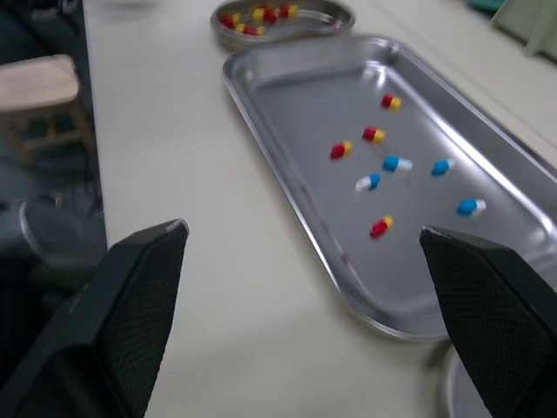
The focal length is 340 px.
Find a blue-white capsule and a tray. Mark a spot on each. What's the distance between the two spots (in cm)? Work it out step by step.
Blue-white capsule: at (468, 206), depth ≈ 25.6 cm
Tray: at (308, 95), depth ≈ 34.2 cm
Offset across the image ≈ 16.0 cm
Depth offset = 34.2 - 25.6 = 8.6 cm
Total distance = √(offset across the image² + depth offset²) = √(16.0² + 8.6²) = 18.2 cm
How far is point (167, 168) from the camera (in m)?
0.27
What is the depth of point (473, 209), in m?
0.26
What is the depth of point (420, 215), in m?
0.26
